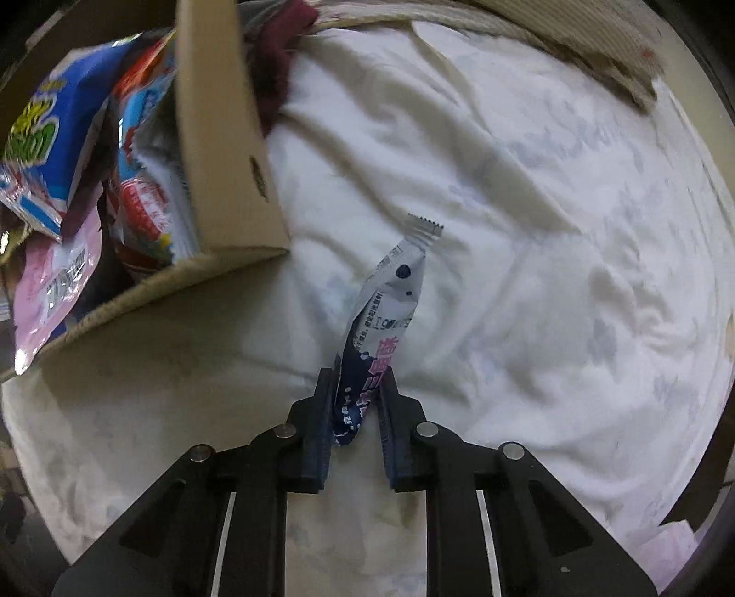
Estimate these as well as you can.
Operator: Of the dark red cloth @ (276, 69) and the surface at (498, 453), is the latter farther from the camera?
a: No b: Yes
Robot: a
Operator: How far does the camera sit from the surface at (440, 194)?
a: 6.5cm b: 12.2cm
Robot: b
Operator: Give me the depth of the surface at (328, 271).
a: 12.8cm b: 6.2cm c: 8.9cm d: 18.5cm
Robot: a
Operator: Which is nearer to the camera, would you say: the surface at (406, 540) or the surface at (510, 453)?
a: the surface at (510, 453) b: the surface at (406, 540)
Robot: a
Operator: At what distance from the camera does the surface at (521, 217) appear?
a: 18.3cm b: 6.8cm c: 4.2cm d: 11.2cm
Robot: d
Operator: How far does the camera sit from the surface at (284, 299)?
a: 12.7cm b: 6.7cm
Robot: a
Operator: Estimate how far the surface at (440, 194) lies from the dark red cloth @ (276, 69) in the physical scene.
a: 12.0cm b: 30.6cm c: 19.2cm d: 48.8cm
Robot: a
